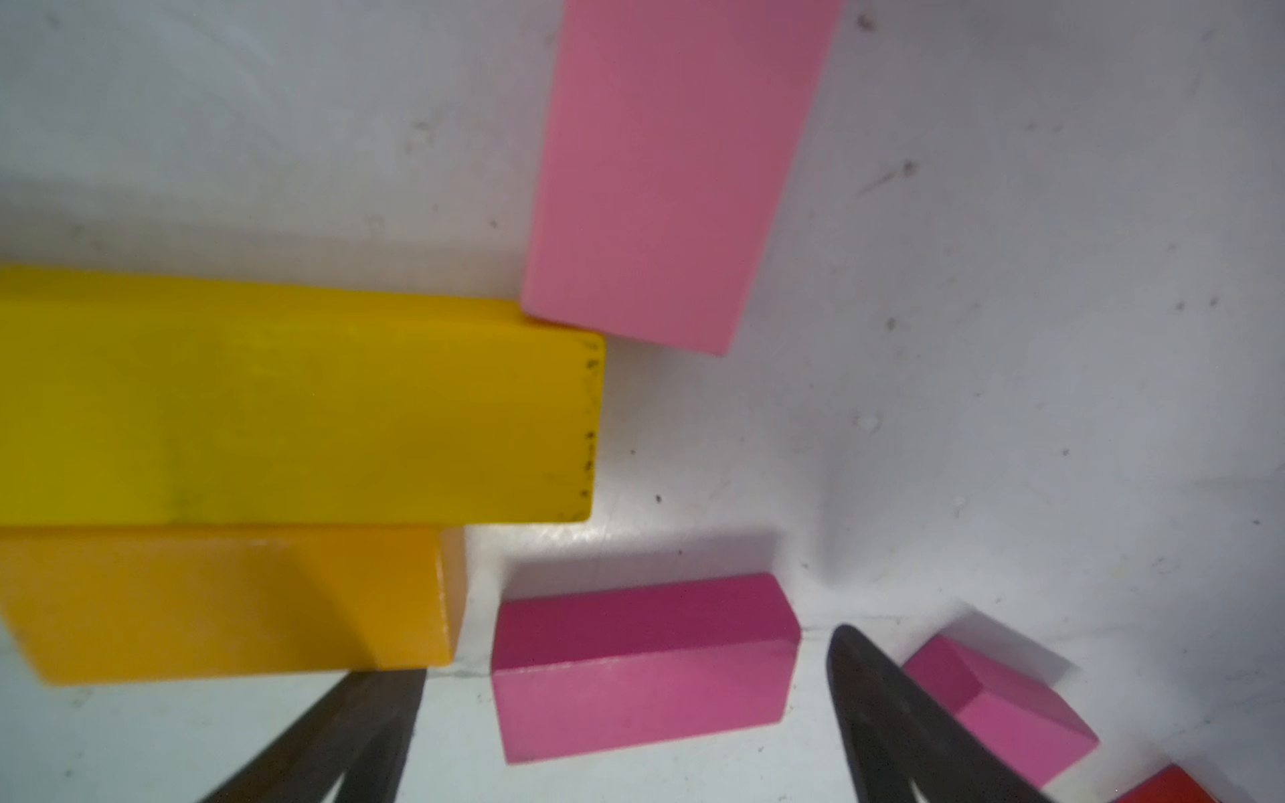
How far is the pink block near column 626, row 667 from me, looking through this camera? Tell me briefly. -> The camera is 8.3 cm from the pink block near column 626, row 667.
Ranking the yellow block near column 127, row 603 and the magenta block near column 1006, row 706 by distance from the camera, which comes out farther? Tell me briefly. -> The magenta block is more distant.
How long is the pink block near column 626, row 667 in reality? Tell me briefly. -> About 5.8 cm.
